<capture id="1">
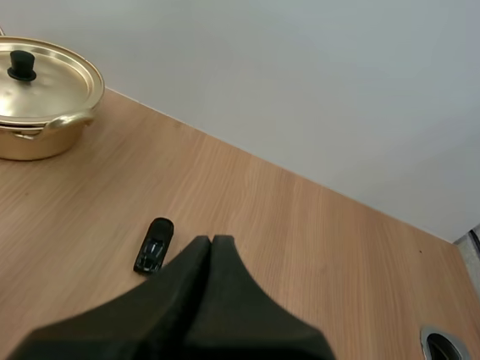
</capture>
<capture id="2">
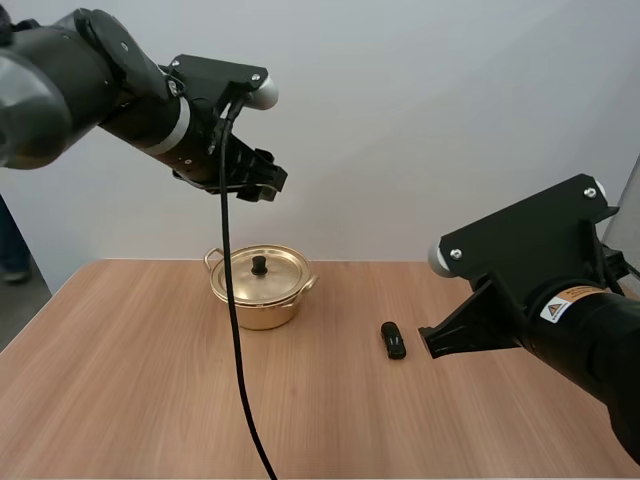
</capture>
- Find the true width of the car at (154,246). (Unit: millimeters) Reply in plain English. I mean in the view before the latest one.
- The true width of the car at (154,246) is 27 millimetres.
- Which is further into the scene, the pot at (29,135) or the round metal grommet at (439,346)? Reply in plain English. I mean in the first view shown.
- Comparing the pot at (29,135) with the round metal grommet at (439,346), the object at greater depth is the round metal grommet.
